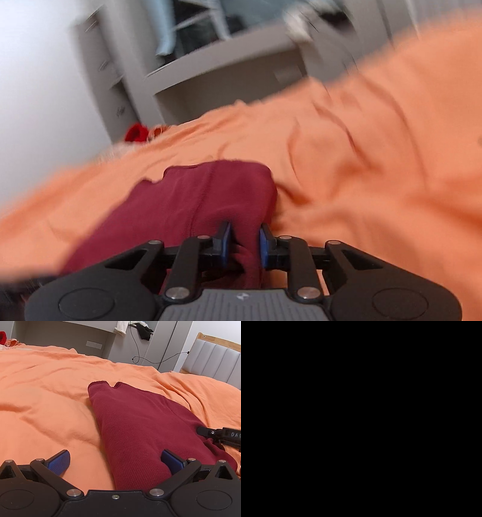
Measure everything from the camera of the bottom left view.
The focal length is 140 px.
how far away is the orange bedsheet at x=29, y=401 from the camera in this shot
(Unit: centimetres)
19.3 cm
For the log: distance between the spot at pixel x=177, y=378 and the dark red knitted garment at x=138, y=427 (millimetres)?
572 mm
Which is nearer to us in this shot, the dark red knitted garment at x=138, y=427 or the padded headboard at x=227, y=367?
The dark red knitted garment
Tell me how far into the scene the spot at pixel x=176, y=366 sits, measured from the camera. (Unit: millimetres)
1929 mm
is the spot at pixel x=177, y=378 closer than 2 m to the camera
Yes
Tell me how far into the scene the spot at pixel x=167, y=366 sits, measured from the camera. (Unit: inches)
75.6 in
